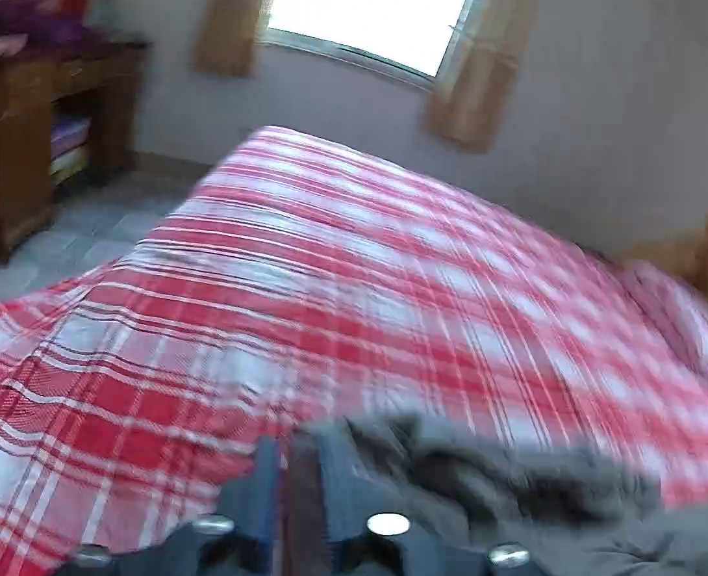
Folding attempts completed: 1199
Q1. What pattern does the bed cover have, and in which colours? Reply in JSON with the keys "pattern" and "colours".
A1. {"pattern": "plaid", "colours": ["red", "pink", "white"]}

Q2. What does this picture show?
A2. It shows a bedroom with a bed under a checked cover, seen from a camera mounted on a gripper, with a bundle of dark grey cloth close by.

Q3. How much is the distance from the bed @ column 355, row 299 to the spot at column 231, row 59?
A3. 174.6 cm.

Q4. What's the depth to the bed @ column 355, row 299?
A4. 50.6 cm.

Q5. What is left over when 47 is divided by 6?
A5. The remainder is 5, because 6 times 7 is 42.

Q6. Can you measure the spot at column 475, row 158 to the spot at column 518, row 143?
A6. 27.2 cm.

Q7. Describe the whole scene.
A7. A bed with a red, pink and white cover fills most of the view, and a crumpled dark grey cloth lies at the near side by the gripper. Behind it is a plain wall with a bright window and brownish curtains. A wooden desk with things on and under it stands on the left, on a grey floor.

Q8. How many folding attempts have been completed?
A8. 1199 folding attempts

